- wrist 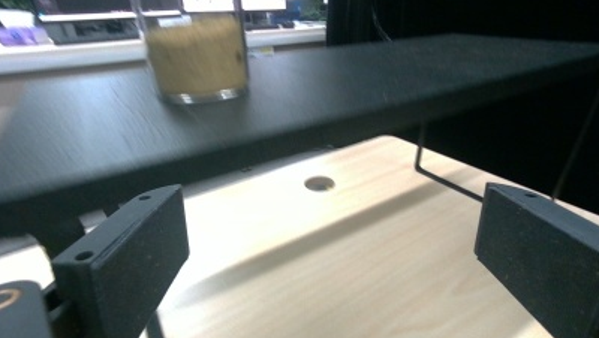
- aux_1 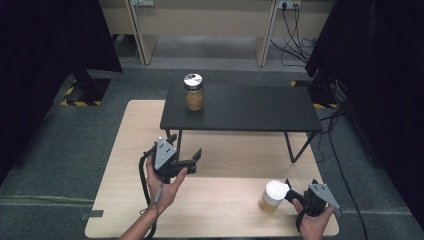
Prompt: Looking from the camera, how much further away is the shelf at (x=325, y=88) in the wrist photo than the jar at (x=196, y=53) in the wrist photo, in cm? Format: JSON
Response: {"value_cm": 4.2}

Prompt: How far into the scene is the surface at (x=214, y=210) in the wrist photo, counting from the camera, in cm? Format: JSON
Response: {"value_cm": 44.6}

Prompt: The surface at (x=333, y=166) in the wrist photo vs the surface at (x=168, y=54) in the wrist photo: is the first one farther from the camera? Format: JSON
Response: {"value": true}

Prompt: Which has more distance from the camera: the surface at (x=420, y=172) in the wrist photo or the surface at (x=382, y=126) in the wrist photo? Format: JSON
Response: {"value": "surface at (x=420, y=172) in the wrist photo"}

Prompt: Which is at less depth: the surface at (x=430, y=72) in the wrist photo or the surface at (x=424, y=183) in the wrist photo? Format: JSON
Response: {"value": "surface at (x=430, y=72) in the wrist photo"}

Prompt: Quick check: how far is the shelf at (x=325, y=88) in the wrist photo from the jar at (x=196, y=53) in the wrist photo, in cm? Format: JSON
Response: {"value_cm": 9.0}

